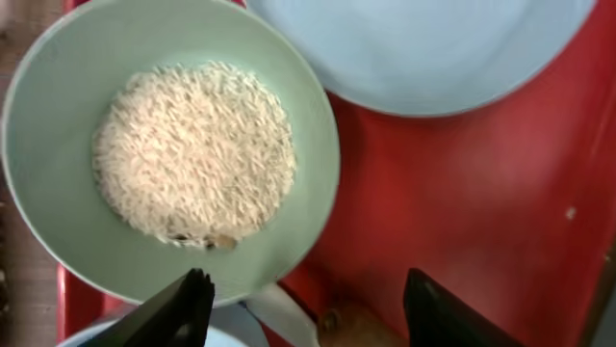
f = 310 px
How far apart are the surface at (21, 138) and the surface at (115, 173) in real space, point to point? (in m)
Approx. 0.038 m.
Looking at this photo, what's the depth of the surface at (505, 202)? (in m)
Approx. 0.187 m.
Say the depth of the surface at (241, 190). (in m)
Approx. 0.154 m.
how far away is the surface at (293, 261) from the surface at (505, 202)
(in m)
Approx. 0.140 m.
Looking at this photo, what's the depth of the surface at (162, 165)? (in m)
Approx. 0.147 m.
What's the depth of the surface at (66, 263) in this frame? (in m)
Approx. 0.118 m.
